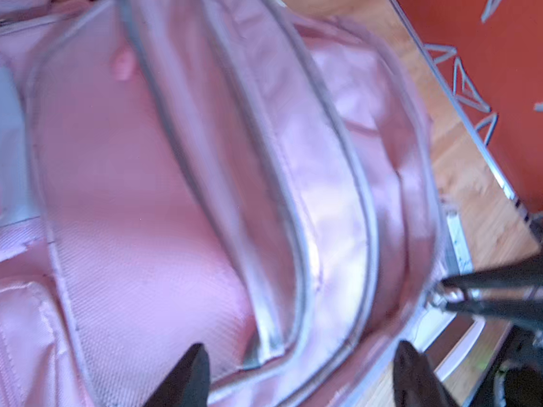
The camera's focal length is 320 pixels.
point x=495, y=144 camera distance - 57.3cm
point x=531, y=227 distance from lens - 55.8cm
point x=504, y=54 z distance from camera - 48.5cm
closer to camera (point x=119, y=240 vs point x=283, y=268) - point x=283, y=268
